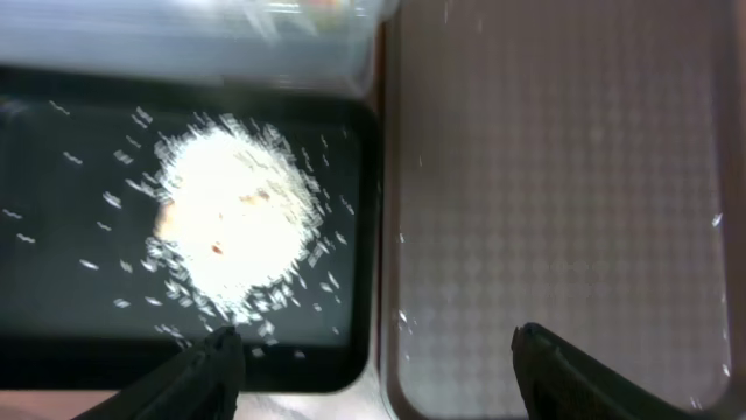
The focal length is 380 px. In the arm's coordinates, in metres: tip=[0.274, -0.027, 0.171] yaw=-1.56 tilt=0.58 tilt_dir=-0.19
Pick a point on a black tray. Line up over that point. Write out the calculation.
Black tray: at (70, 340)
Going straight down, the gripper lands at: (340, 285)
Offset right in the image ≈ -0.177 m
Offset up in the image ≈ -0.037 m
Image right, in the arm's axes = (cos(yaw), sin(yaw)) = (cos(-1.56), sin(-1.56)) = (0.011, -1.000)
Image up, in the arm's axes = (-sin(yaw), cos(yaw)) = (1.000, 0.011)
Move = offset right × image right + offset up × image up = -0.177 × (0.011, -1.000) + (-0.037) × (1.000, 0.011) = (-0.039, 0.177) m
Target = tip + move = (0.274, -0.027) + (-0.039, 0.177) = (0.235, 0.150) m
Length of the move = √((-0.039)² + 0.177²) = 0.181 m
Lined up already (within 0.02 m)? 0.181 ≥ 0.02, so no
